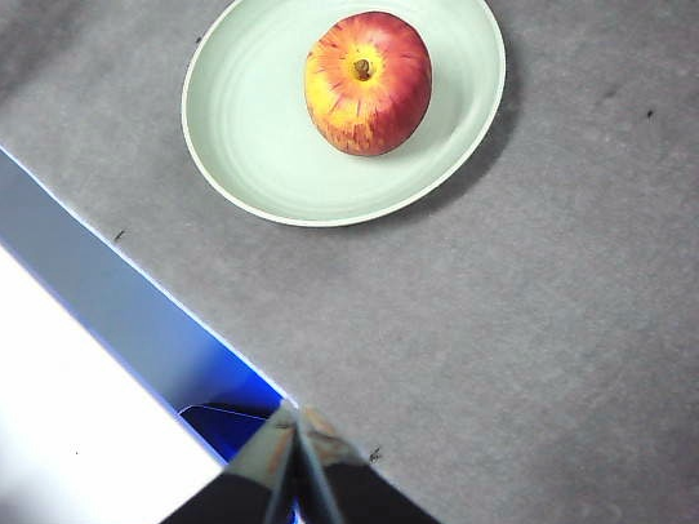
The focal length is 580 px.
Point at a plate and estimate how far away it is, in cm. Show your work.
Location: (262, 143)
Opposite edges: (182, 113), (495, 113)
Span in pixels = 495 − 182 = 313 px
Real span ≈ 19.4 cm
Depth = focal length × real span ÷ span in pixels = 580 × 19.4 ÷ 313 = 35.9 cm
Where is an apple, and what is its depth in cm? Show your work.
Location: (366, 84)
Opposite edges: (305, 83), (431, 83)
Span in pixels = 431 − 305 = 126 px
Real span ≈ 6.8 cm
Depth = focal length × real span ÷ span in pixels = 580 × 6.8 ÷ 126 = 31.3 cm
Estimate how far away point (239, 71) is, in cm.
40.3
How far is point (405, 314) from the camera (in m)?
0.33
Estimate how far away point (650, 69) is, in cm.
34.0
